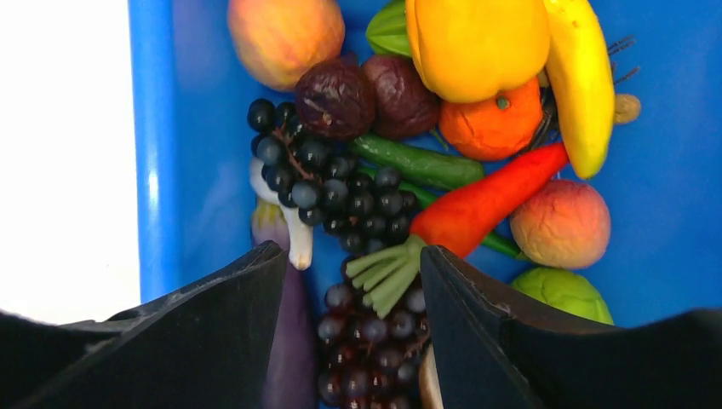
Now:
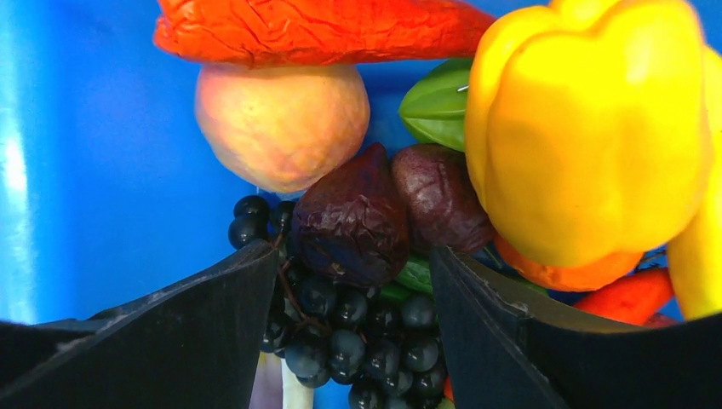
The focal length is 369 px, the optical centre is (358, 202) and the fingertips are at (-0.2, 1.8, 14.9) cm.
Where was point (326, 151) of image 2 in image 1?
[316, 46]
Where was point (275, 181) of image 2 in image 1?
[281, 71]
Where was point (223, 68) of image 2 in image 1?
out of view
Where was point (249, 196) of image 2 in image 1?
[259, 100]
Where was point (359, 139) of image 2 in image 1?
[338, 44]
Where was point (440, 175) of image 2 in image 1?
[395, 65]
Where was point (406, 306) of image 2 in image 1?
[378, 174]
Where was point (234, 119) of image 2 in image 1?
[256, 17]
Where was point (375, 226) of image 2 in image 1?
[350, 82]
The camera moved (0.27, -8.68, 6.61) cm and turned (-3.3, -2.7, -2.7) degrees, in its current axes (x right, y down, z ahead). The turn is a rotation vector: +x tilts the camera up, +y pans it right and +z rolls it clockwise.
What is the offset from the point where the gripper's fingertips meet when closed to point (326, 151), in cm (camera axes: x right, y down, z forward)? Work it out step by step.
Same point in image 1: (316, 46)
Lens distortion: small
Without the rotation = (316, 46) rotated by (3.3, 2.7, 2.7) degrees = (341, 20)
Disparity in y = 20 - 151 = -131 px
Pixels from centre = 20 - 202 = -182 px
Depth = (focal length · move down - pixels from centre · move ahead) / disparity = (369 · (-8.68) - (-182) · 6.61) / (-131) = (-3202.92 - (-1203.02)) / (-131) = -1999.9 / (-131) = 15.3 cm
Right of the camera = (x - centre x) · depth / focal length = (326 - 358) · 15.3 / 369 = -1.3 cm
Down from the camera = (y - centre y) · depth / focal length = (151 - 202) · 15.3 / 369 = -2.1 cm
Offset = (right, down, depth) - fingertips = (-1.3, -2.1, 15.3) - (-0.2, 1.8, 14.9) = (-1.1, -3.9, 0.4) cm
Is that point where the fingertips would close? no
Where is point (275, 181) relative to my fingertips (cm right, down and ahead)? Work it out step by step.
Same point in image 1: (281, 71)
Lens distortion: small
Without the rotation = (281, 71) rotated by (3.3, 2.7, 2.7) degrees = (304, 45)
Disparity in y = 45 - 181 = -136 px
Pixels from centre = 45 - 202 = -157 px
Depth = (focal length · move down - pixels from centre · move ahead) / disparity = (369 · (-8.68) - (-157) · 6.61) / (-136) = (-3202.92 - (-1037.77)) / (-136) = -2165.15 / (-136) = 15.9 cm
Right of the camera = (x - centre x) · depth / focal length = (275 - 358) · 15.9 / 369 = -3.6 cm
Down from the camera = (y - centre y) · depth / focal length = (181 - 202) · 15.9 / 369 = -0.9 cm
Offset = (right, down, depth) - fingertips = (-3.6, -0.9, 15.9) - (-0.2, 1.8, 14.9) = (-3.4, -2.7, 1.0) cm
Is that point where the fingertips would close? no
